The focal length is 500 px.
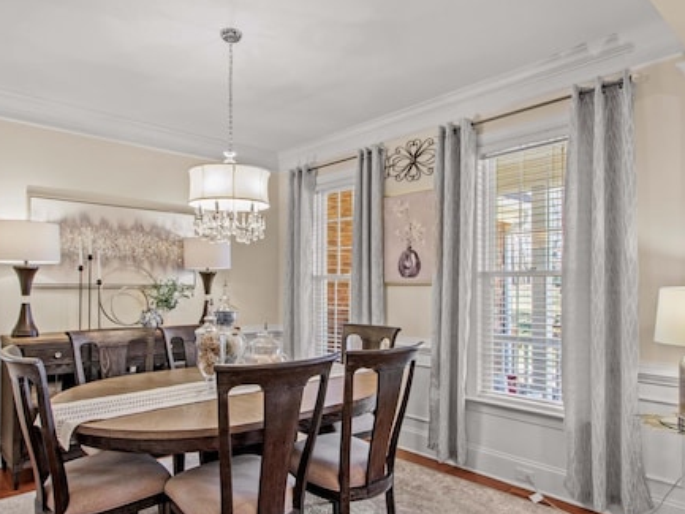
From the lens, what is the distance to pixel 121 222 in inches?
159

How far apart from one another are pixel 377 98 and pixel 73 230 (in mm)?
2523

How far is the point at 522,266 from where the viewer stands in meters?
3.41

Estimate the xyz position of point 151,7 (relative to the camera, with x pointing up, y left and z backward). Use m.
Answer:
(1.21, 0.94, -2.45)

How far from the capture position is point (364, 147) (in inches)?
170

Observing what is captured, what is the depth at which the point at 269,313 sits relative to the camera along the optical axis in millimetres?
5131

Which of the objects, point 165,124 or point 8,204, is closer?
point 8,204

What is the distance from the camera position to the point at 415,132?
4024 millimetres

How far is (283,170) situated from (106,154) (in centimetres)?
176

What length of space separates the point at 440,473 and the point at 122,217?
3136 millimetres

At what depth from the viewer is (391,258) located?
161 inches

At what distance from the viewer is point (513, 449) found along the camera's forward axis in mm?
3315

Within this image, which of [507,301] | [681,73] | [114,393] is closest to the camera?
[114,393]

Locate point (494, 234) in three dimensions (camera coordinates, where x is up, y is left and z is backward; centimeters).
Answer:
(15, -104, -357)

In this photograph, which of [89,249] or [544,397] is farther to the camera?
[89,249]

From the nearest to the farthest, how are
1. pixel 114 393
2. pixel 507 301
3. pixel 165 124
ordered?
pixel 114 393 < pixel 507 301 < pixel 165 124

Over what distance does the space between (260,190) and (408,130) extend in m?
1.78

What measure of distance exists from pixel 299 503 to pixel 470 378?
188 centimetres

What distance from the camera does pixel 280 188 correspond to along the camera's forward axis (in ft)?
17.2

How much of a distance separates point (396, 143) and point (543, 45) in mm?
1384

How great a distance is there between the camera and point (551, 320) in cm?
326

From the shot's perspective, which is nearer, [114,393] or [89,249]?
[114,393]

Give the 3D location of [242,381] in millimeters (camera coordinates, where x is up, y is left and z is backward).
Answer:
(-434, 347, -1700)
